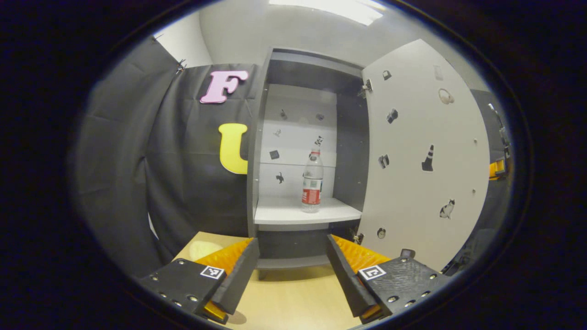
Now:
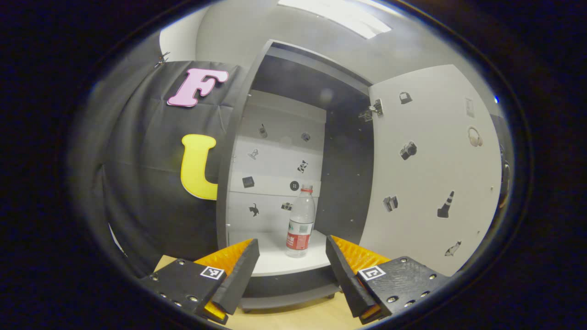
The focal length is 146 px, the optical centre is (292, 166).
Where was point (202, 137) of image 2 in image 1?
[236, 125]
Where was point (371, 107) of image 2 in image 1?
[364, 86]
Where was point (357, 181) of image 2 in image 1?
[360, 148]
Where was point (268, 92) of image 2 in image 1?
[283, 84]
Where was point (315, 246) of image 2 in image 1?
[328, 206]
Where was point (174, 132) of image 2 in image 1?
[211, 124]
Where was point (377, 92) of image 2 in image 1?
[367, 73]
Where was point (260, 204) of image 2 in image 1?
[285, 172]
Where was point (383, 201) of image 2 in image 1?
[378, 160]
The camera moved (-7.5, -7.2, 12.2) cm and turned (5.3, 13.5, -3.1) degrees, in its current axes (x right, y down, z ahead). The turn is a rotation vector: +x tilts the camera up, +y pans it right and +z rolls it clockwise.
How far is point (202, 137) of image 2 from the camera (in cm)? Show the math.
In image 1: (236, 125)
Lens distortion: too large to triangulate
Depth by eye ≈ 56.0 cm
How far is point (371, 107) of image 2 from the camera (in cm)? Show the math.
In image 1: (364, 86)
Lens distortion: too large to triangulate
Depth by eye ≈ 37.7 cm
